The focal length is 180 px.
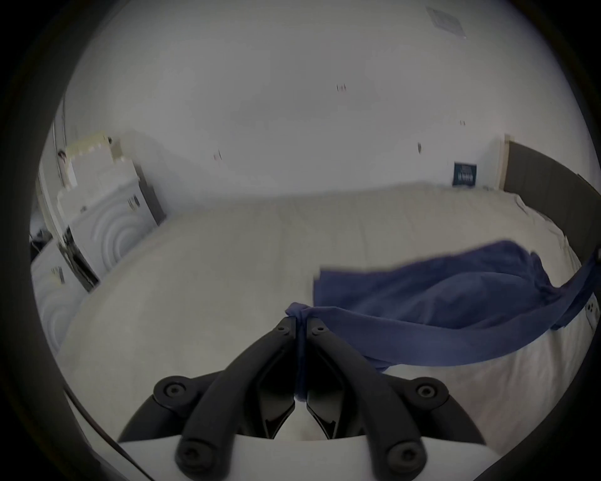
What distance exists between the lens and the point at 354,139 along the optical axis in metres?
0.664

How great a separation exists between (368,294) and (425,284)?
4.27 inches

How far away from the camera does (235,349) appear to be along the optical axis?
232 millimetres

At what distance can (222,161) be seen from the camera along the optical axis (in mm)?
792

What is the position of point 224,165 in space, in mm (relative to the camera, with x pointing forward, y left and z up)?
(806, 393, 387)

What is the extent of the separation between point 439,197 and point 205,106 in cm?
111.5

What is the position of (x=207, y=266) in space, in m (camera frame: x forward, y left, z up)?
(0.424, 0.246, -0.066)

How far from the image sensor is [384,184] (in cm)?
75.5

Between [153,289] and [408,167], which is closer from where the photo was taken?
[153,289]

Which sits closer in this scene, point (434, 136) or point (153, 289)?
point (153, 289)

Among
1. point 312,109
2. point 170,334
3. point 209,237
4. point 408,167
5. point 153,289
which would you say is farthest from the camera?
point 408,167

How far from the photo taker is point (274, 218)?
594 millimetres

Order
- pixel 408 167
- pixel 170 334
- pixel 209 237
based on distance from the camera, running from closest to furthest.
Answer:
1. pixel 170 334
2. pixel 209 237
3. pixel 408 167

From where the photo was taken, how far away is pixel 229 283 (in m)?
0.359

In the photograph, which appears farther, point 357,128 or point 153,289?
point 357,128

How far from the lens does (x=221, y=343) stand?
0.790 ft

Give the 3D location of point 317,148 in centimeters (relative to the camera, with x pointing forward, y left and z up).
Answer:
(71.4, -7.1, 40.7)

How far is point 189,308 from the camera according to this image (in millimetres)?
309

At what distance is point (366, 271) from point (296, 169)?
0.620 meters

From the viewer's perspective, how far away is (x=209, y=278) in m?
0.382

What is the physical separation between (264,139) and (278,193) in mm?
271

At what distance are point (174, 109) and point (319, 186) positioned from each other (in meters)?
0.917

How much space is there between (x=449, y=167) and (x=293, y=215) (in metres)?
0.821
